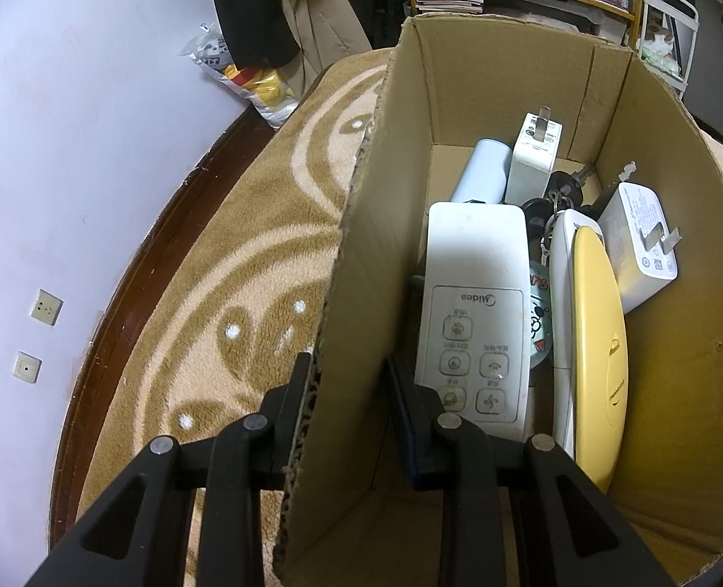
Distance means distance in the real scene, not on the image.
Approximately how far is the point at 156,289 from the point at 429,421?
104.4cm

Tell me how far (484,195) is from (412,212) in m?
0.046

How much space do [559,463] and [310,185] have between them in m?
0.252

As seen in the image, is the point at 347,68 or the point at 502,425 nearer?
the point at 502,425

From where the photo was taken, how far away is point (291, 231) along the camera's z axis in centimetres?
23.5

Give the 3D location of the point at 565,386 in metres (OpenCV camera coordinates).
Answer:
(0.082, 0.038, 0.103)

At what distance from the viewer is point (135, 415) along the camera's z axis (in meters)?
0.198

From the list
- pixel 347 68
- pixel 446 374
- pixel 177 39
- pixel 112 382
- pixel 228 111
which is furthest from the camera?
pixel 228 111

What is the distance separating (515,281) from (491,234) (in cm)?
2.5

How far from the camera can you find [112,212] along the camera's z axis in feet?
2.254

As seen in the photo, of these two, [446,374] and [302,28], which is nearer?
[446,374]

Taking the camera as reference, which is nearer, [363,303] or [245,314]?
[363,303]

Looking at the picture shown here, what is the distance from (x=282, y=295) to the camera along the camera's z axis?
21.4 centimetres

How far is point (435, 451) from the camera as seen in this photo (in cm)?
7.1

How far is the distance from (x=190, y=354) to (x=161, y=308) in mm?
63

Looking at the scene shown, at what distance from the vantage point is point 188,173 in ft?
2.911

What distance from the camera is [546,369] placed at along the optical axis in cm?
13.9

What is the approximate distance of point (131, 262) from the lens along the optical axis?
80.7cm

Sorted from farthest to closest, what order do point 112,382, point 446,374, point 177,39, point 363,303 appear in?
1. point 112,382
2. point 177,39
3. point 446,374
4. point 363,303

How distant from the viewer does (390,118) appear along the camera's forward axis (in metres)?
0.100

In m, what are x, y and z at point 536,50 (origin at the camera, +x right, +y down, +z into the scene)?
(0.104, -0.138, 0.118)

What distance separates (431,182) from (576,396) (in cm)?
16.0

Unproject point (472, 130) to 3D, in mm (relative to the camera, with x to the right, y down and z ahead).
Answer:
(80, -115, 193)
